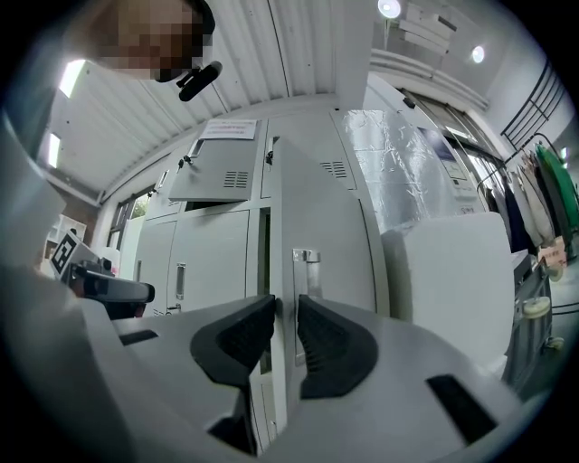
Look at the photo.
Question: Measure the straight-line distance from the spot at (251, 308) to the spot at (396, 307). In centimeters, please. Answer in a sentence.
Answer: The estimated distance from the spot at (396, 307) to the spot at (251, 308) is 31.1 cm.

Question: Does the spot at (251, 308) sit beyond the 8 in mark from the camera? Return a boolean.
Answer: false

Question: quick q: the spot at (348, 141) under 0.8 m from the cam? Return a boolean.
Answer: true

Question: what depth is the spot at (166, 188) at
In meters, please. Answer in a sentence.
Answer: In this image, the depth of the spot at (166, 188) is roughly 0.482 m.

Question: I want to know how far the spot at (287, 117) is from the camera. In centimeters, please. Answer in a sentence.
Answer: The camera is separated from the spot at (287, 117) by 48.0 cm.

